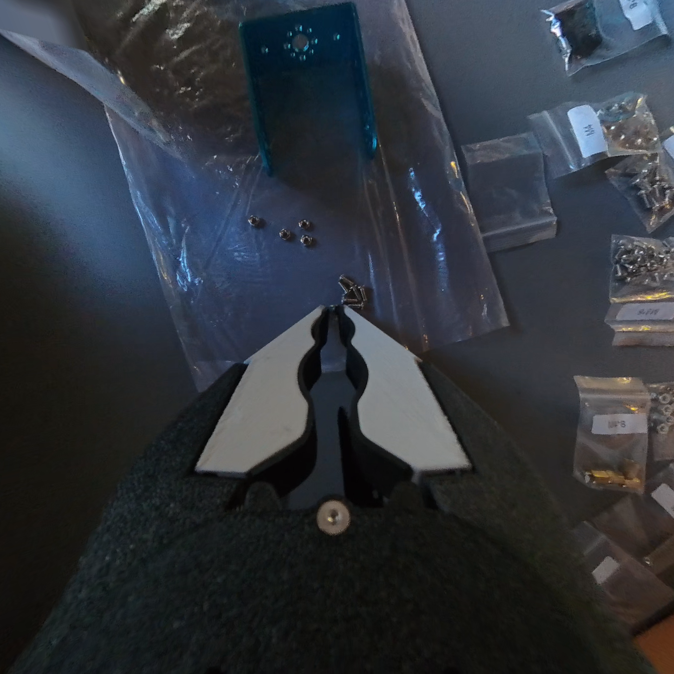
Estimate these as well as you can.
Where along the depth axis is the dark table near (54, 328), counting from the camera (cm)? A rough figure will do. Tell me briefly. The dark table near (54, 328) is at a depth of 16cm.
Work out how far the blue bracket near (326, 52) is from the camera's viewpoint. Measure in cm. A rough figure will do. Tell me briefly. The depth of the blue bracket near (326, 52) is 15cm.
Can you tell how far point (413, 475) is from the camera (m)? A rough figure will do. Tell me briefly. Point (413, 475) appears at a camera distance of 0.06m.
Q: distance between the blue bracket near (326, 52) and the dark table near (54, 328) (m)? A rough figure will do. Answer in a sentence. A straight line from the blue bracket near (326, 52) to the dark table near (54, 328) would be 0.21m long.
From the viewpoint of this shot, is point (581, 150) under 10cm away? no
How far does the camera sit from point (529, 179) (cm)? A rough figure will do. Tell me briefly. In camera coordinates, point (529, 179) has a depth of 15cm.
